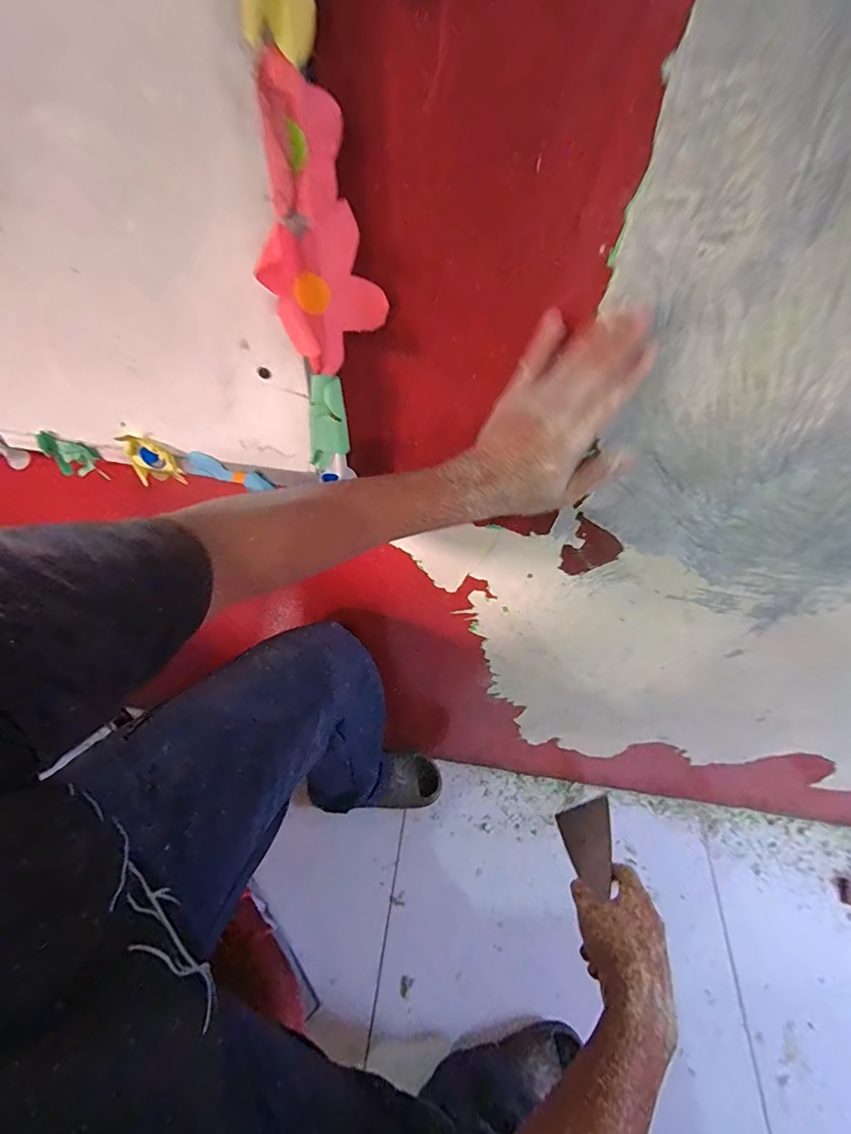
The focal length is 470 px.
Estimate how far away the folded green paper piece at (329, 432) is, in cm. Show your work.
Endpoints: (329, 376), (329, 475)
True size ≈ 8.3 cm
Apparent size = 475 − 376 = 99 px
Depth = focal length × true size / apparent size = 470 × 8.3 / 99 = 39.4 cm
